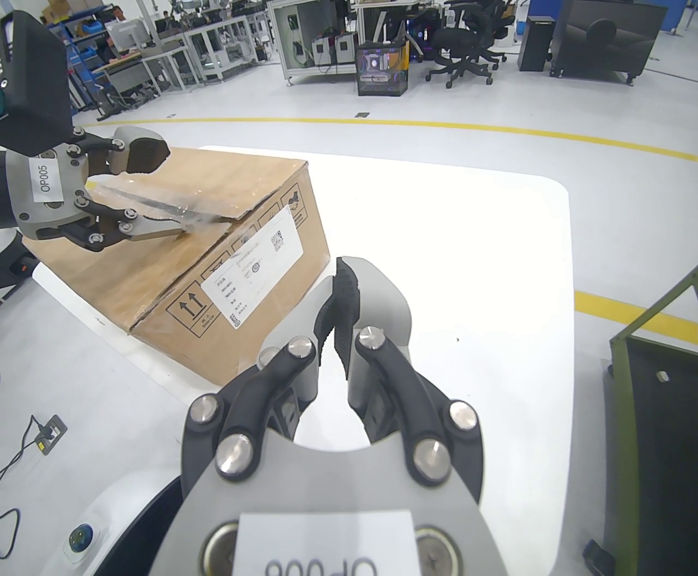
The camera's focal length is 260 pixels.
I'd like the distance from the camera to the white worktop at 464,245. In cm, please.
39.9 cm
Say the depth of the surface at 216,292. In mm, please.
246 mm
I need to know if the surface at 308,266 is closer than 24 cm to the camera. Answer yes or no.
no
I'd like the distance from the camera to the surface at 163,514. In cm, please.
49.4 cm
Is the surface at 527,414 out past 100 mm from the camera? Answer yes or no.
yes
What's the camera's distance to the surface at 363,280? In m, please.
0.108 m
